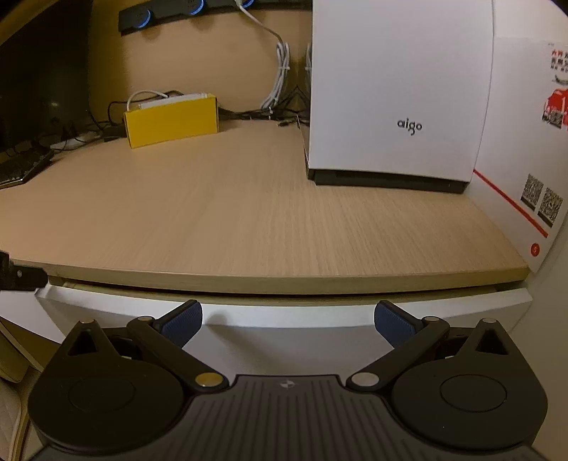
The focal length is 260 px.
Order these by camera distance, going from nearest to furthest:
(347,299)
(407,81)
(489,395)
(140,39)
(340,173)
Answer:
(489,395) < (347,299) < (407,81) < (340,173) < (140,39)

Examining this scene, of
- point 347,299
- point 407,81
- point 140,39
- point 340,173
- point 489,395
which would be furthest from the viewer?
point 140,39

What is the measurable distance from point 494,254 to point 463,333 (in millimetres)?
163

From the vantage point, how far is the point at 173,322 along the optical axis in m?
0.093

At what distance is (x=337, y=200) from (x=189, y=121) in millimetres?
374

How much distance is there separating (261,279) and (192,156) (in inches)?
11.19

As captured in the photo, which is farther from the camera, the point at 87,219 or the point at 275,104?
the point at 275,104

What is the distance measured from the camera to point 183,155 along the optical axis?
14.92 inches

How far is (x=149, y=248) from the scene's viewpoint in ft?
0.622

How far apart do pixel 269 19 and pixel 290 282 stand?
24.71 inches

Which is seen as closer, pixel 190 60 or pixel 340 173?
pixel 340 173

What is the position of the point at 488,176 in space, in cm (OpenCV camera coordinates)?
(22.6, -7.1, 22.9)

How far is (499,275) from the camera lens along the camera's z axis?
17.0cm

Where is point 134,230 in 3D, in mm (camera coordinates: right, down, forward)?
(-138, -8, 208)

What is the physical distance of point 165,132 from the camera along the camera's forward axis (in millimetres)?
451

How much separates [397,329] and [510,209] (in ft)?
0.702

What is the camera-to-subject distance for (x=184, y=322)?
0.338ft

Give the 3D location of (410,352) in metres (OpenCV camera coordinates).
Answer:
(0.035, 0.033, 0.066)

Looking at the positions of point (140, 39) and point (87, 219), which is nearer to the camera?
point (87, 219)

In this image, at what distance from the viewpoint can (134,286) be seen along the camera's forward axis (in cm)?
18.3

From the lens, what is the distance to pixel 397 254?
184 millimetres

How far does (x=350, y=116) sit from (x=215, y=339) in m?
0.225

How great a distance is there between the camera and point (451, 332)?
79mm
